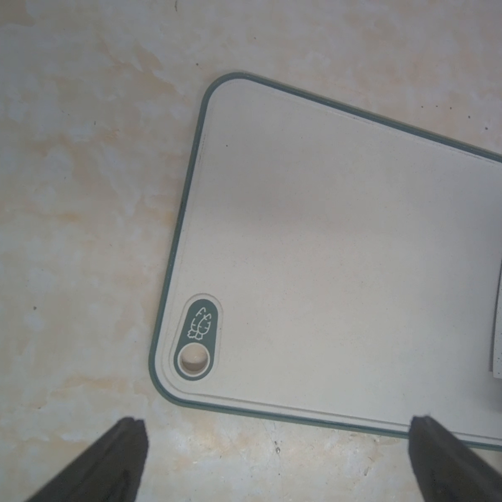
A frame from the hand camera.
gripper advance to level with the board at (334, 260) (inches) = 6.9
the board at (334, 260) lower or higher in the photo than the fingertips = higher
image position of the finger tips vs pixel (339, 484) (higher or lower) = higher
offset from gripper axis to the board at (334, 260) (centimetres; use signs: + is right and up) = [7.0, -3.7]
